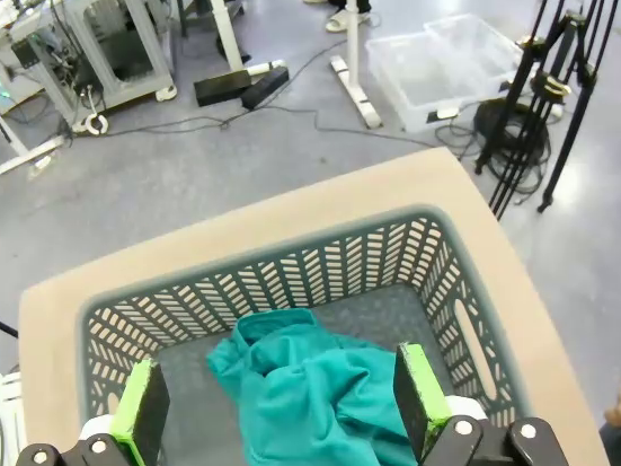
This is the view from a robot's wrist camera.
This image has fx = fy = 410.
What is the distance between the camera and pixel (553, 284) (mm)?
1257 mm.
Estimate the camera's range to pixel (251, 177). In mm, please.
1597 mm.
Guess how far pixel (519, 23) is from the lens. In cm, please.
214.0 cm.
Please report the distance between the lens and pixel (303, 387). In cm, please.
22.6 cm.
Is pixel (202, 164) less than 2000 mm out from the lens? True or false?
True.
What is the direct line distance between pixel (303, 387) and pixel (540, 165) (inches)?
65.0 in.
